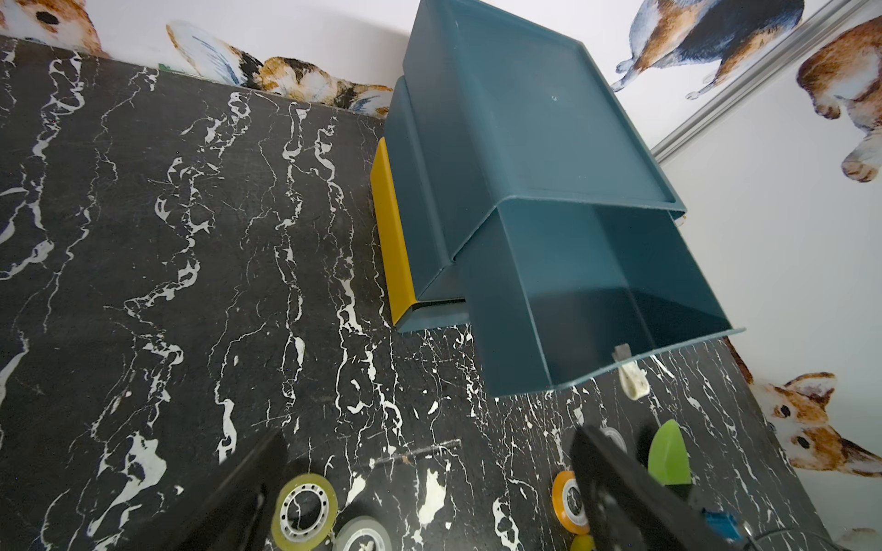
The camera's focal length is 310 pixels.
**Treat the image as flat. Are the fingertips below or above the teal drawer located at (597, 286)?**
Below.

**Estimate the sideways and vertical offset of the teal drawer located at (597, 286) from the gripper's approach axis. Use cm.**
Right: 14.7 cm, down: 4.8 cm.

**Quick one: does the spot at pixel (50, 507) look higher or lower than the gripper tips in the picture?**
Lower.

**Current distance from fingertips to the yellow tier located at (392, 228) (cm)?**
25.8 cm.

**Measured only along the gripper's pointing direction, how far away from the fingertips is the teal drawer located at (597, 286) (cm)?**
17.4 cm.

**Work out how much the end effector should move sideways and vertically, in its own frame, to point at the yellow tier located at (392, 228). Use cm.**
Left: 4.2 cm, down: 2.6 cm.

